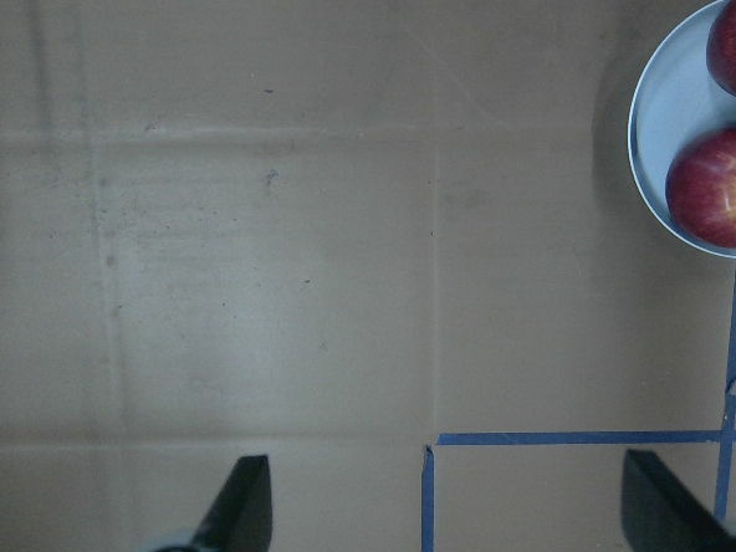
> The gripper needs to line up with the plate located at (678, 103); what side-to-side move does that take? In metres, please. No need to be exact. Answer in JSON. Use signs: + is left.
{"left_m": -0.18}
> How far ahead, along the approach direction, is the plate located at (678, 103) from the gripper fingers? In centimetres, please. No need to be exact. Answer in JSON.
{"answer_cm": 27}
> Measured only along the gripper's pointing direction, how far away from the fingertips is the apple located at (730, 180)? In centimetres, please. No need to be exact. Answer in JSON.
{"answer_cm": 21}
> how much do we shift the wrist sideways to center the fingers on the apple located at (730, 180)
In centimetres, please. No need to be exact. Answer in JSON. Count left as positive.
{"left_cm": -19}
